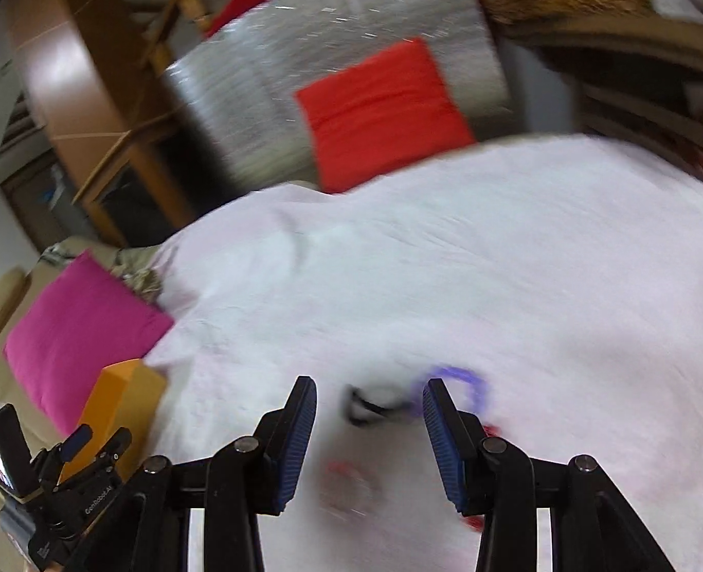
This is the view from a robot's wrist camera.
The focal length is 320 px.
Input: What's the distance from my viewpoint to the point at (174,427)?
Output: 33.3 centimeters
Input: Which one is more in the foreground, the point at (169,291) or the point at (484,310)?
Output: the point at (484,310)
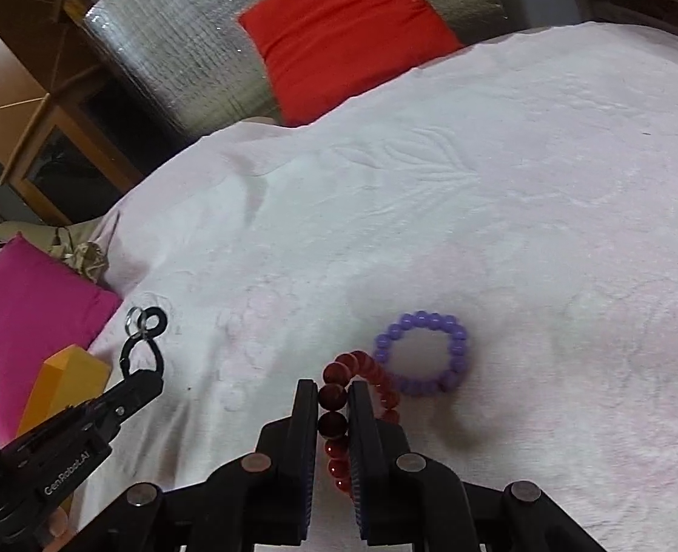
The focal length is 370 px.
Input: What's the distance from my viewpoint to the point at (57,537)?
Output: 13.2 centimeters
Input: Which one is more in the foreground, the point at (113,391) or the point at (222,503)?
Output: the point at (222,503)
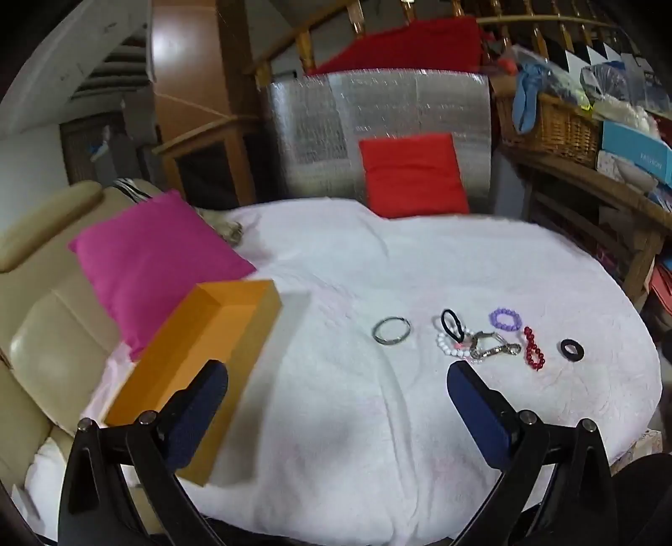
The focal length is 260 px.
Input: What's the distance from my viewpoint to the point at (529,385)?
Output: 26.2 centimeters
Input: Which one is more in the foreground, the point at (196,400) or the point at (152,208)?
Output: the point at (196,400)
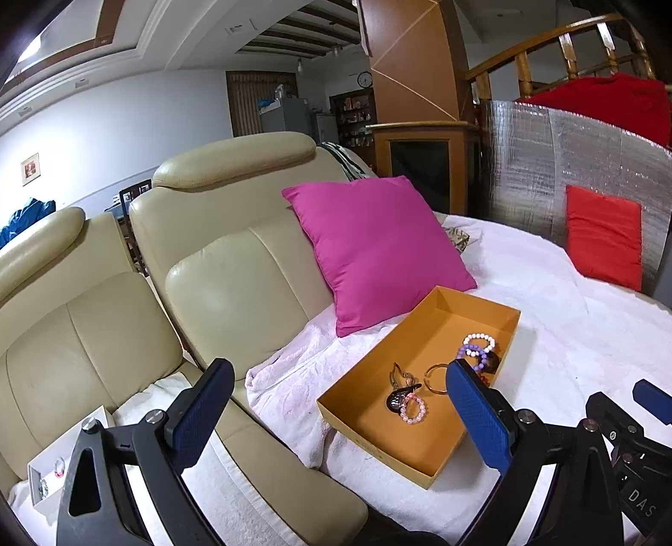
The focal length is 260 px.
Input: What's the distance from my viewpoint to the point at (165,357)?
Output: 51.0 centimeters
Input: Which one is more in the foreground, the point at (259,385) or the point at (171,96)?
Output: the point at (259,385)
